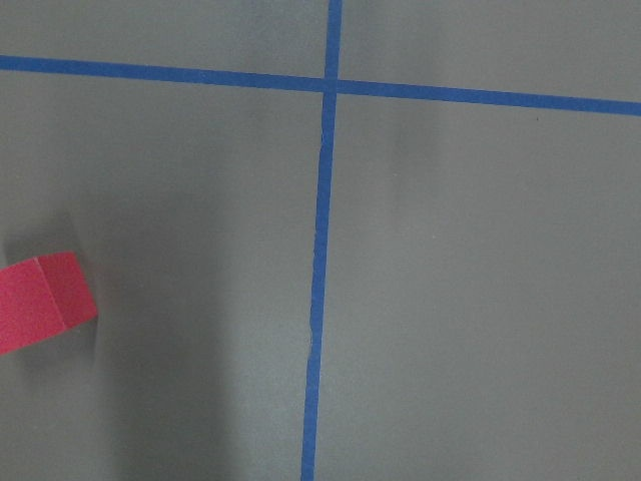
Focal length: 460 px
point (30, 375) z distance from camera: 13 inches
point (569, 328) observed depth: 15 inches
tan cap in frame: N
